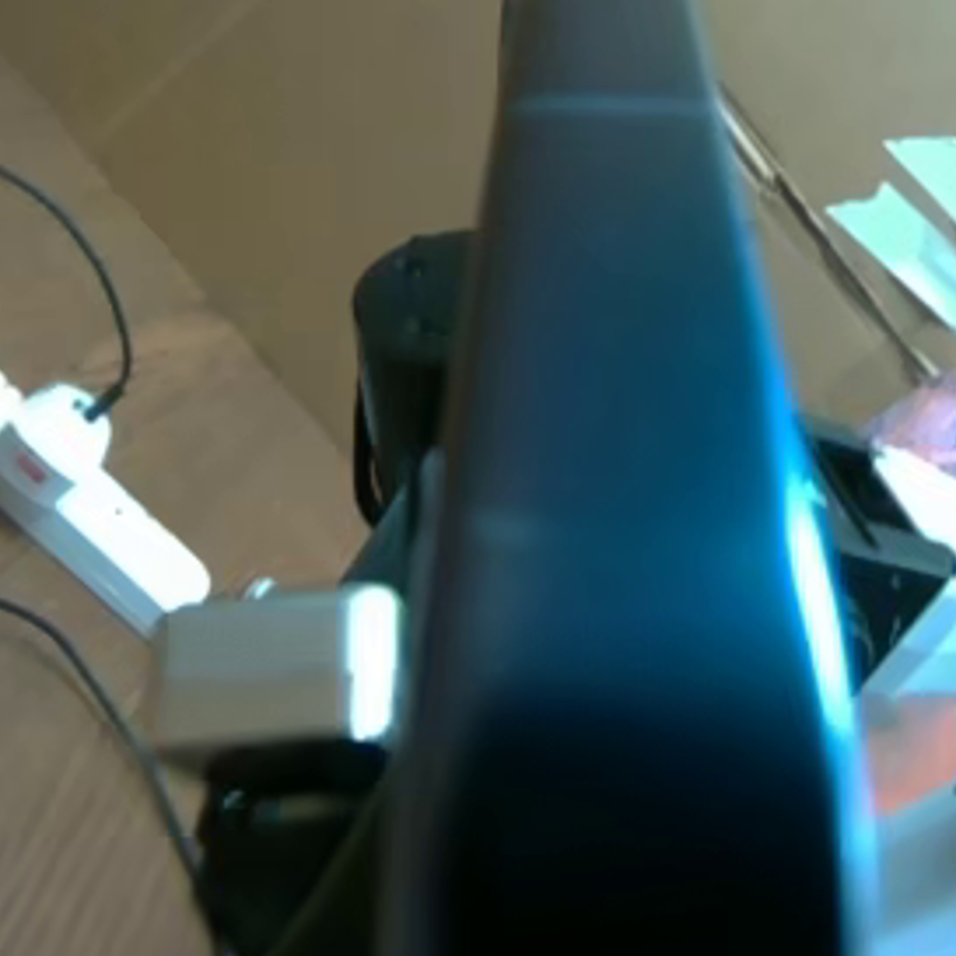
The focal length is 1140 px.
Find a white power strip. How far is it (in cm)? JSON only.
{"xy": [26, 449], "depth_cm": 56.6}
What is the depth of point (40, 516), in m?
0.593
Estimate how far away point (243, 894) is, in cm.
22.0
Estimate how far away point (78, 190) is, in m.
0.903
